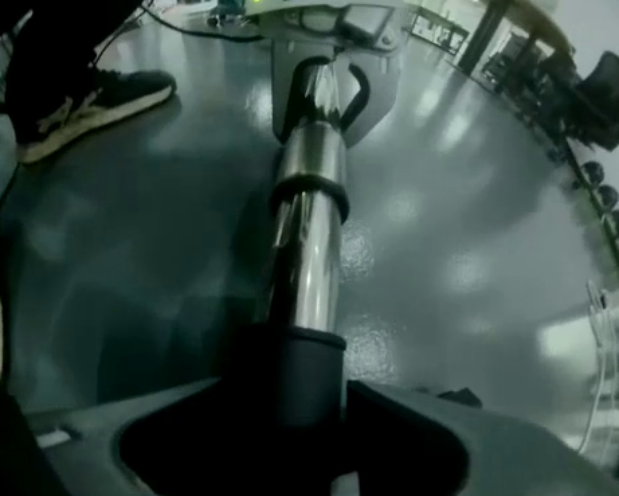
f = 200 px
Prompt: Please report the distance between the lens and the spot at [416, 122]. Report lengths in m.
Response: It's roughly 0.312m from the lens.

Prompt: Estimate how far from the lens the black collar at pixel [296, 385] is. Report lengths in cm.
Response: 6.2cm from the camera.

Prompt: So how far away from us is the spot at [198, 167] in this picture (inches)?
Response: Estimated at 7.5in.

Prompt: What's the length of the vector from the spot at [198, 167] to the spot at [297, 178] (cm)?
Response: I get 14.7cm.

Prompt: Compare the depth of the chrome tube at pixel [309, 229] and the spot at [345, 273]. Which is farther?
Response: The spot at [345, 273], by depth.

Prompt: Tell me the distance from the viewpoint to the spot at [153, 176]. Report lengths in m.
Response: Roughly 0.178m from the viewpoint.

